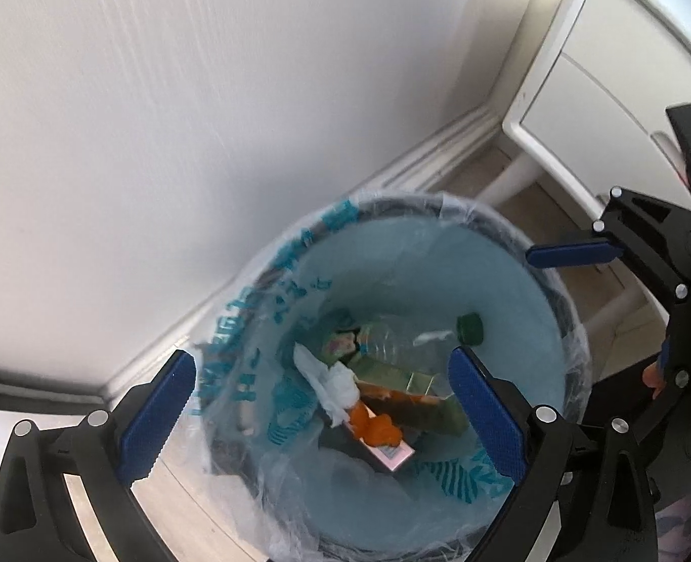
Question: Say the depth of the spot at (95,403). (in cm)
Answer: 30.7

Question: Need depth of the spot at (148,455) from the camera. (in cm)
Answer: 6.3

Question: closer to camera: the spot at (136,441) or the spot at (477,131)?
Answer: spot at (136,441)

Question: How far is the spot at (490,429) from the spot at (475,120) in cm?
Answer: 59.1

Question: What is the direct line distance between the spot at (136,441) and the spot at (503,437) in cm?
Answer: 9.8

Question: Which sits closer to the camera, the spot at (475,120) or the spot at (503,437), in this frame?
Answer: spot at (503,437)

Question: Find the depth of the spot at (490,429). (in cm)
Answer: 7.9

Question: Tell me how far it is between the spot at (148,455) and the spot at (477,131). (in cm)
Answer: 63.3

